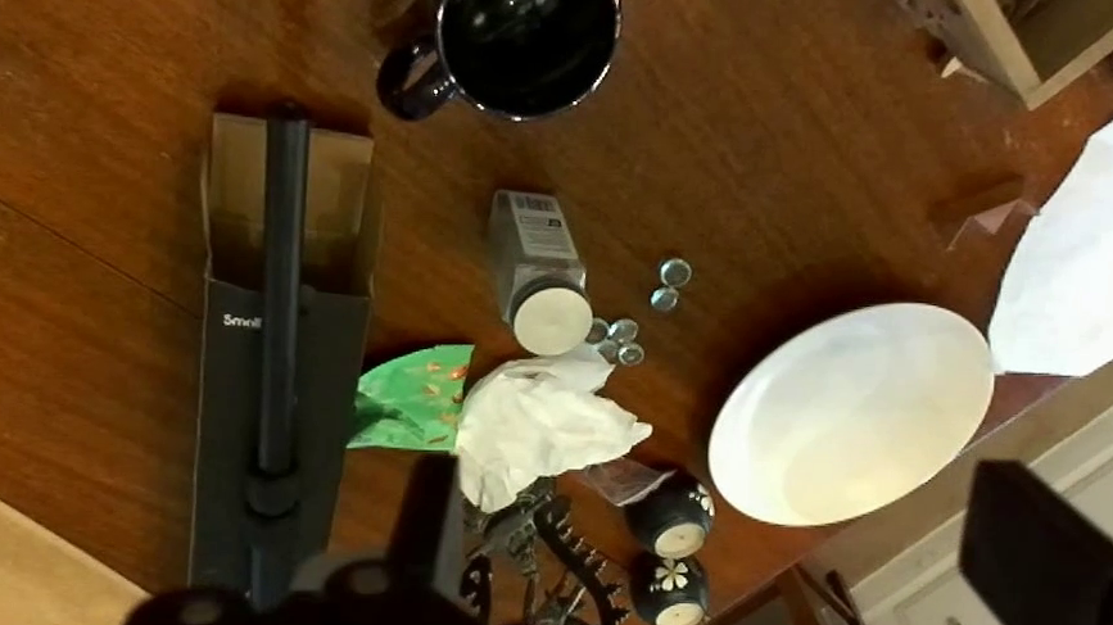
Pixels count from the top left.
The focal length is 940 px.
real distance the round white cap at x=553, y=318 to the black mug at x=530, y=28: 14.8 cm.
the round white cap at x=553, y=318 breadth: 4.1 cm.
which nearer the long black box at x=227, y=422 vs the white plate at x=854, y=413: The long black box.
